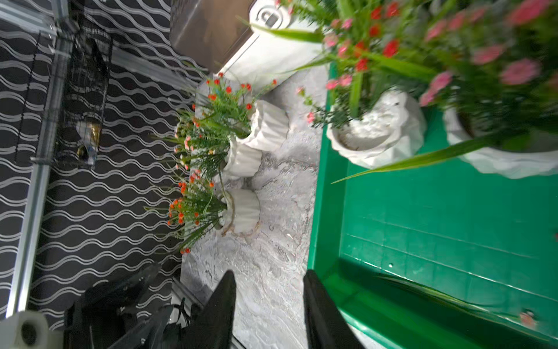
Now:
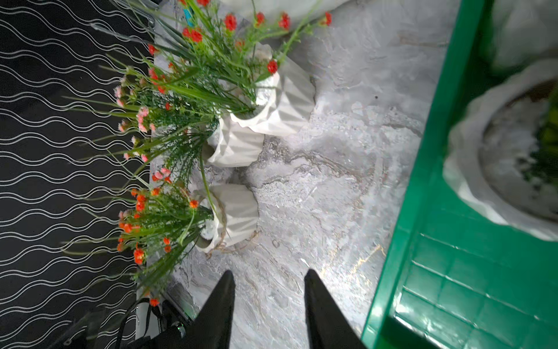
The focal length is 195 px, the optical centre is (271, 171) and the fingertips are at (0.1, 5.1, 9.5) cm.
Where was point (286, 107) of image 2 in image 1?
[266, 129]
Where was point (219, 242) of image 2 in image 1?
[230, 223]
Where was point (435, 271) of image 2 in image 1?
[362, 216]
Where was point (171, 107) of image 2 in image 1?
[202, 136]
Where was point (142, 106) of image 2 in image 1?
[187, 135]
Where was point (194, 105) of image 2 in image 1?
[214, 134]
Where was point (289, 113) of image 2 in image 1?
[269, 133]
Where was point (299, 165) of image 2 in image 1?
[282, 168]
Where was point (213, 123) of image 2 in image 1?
[226, 145]
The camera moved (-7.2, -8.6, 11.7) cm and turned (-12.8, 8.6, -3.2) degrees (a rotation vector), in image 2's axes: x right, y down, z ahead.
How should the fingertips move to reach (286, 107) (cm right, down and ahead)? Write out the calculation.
Same point in image 1: (266, 129)
Lens distortion: small
Without the rotation = (266, 129) rotated by (12.8, -8.6, 3.2) degrees = (239, 78)
Disparity in x = 239 - 286 = -47 px
Pixels from centre = 239 - 271 = -32 px
Depth = (focal length × move right - pixels from centre × move ahead) / disparity = (195 × (-7.2) - (-32) × 11.7) / (-47) = (-1404 - (-374.4)) / (-47) = -1029.6 / (-47) = 21.9 cm
Right of the camera ≈ 1.7 cm
Down from the camera ≈ -6.7 cm
From the fingertips = (right, down, depth) - fingertips = (1.7, -6.7, 21.9) - (0.1, 5.1, 9.5) = (1.6, -11.8, 12.4) cm
Between the fingers? no
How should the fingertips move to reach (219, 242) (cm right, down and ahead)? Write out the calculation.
Same point in image 1: (230, 223)
Lens distortion: small
Without the rotation = (230, 223) rotated by (12.8, -8.6, 3.2) degrees = (198, 176)
Disparity in y = 176 - 242 = -66 px
Pixels from centre = 176 - 171 = 5 px
Depth = (focal length × move down - pixels from centre × move ahead) / disparity = (195 × (-8.6) - 5 × 11.7) / (-66) = (-1677 - 58.5) / (-66) = -1735.5 / (-66) = 26.3 cm
Right of the camera ≈ -7.0 cm
Down from the camera ≈ 8.9 cm
From the fingertips = (right, down, depth) - fingertips = (-7.0, 8.9, 26.3) - (0.1, 5.1, 9.5) = (-7.1, 3.8, 16.8) cm
Between the fingers? no
